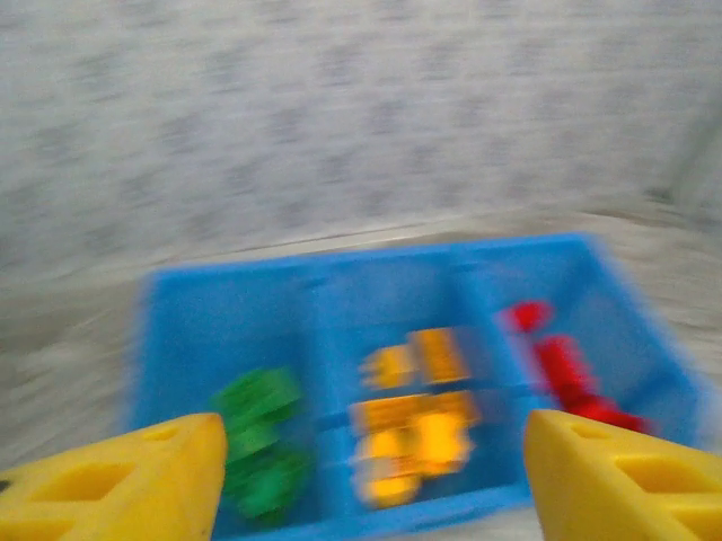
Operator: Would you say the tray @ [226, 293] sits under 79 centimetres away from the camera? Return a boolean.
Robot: True
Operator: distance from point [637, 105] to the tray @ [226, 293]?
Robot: Around 62.2 centimetres
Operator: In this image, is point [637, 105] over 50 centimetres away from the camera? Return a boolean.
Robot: True
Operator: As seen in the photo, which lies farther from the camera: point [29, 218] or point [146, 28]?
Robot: Point [29, 218]
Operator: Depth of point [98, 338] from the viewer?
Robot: Around 48.4 centimetres
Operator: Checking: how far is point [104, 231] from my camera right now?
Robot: Around 52.8 centimetres
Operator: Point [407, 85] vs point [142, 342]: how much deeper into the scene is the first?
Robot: Around 15.1 centimetres
